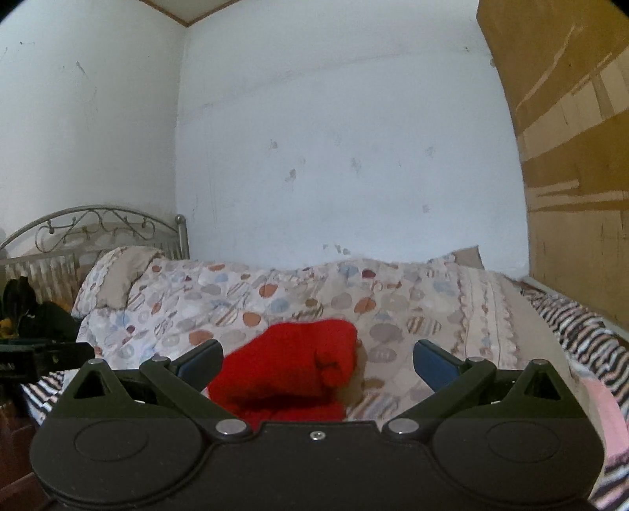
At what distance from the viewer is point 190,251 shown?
2085 millimetres

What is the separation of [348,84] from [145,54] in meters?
1.628

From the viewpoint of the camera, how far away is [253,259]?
191.4cm

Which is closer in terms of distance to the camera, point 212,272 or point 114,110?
point 212,272

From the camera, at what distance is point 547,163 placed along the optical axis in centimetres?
95.9

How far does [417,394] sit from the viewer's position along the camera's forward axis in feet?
1.282

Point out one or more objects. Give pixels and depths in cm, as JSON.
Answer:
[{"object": "metal headboard", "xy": [98, 228], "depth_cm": 135.5}]

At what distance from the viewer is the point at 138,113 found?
1586 millimetres

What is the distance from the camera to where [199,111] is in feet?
6.215

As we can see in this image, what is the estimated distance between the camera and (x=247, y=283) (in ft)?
3.047

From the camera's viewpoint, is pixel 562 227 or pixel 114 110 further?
pixel 114 110

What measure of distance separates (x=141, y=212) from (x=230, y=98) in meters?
1.023

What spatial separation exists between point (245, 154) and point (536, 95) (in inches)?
69.16

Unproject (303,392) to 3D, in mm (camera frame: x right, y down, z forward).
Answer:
(-20, 156, 356)

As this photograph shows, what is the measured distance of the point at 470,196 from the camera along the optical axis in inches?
56.46

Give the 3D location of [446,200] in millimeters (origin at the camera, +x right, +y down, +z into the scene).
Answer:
(700, -391, 1484)

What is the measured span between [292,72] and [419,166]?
1056 millimetres

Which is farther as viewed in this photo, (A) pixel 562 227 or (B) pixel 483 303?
(A) pixel 562 227
